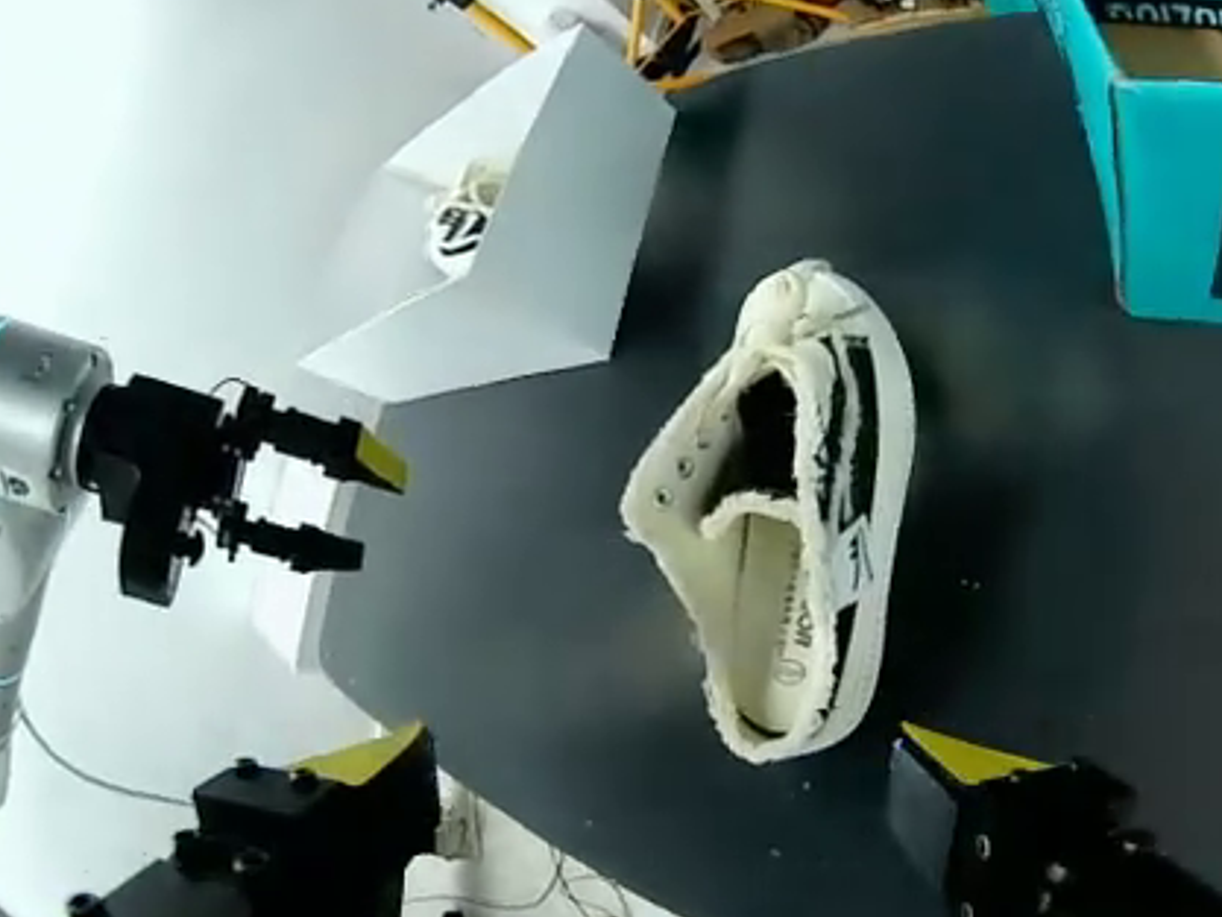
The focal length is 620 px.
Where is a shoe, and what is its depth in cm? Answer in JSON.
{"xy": [786, 514], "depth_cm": 24.9}
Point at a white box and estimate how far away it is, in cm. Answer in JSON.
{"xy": [499, 221], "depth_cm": 37.2}
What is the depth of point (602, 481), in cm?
43.6
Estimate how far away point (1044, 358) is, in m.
0.268
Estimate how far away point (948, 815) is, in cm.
7.9
